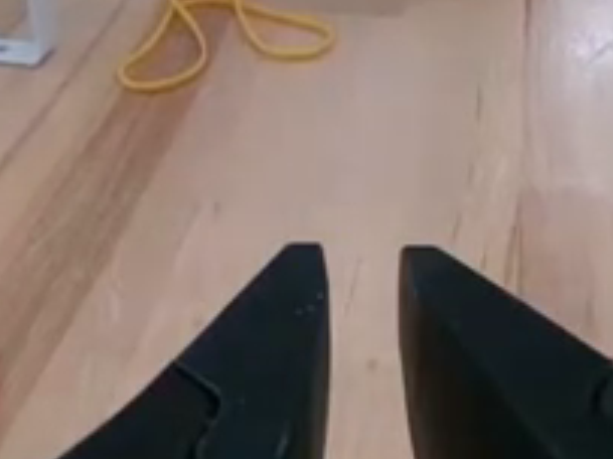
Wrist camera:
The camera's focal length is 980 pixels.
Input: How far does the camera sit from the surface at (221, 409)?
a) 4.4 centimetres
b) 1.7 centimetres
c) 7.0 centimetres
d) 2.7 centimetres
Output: c
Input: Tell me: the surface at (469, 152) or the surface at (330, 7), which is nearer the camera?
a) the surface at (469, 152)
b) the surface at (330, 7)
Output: a
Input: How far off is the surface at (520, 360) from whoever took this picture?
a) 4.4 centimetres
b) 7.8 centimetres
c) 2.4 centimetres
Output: b
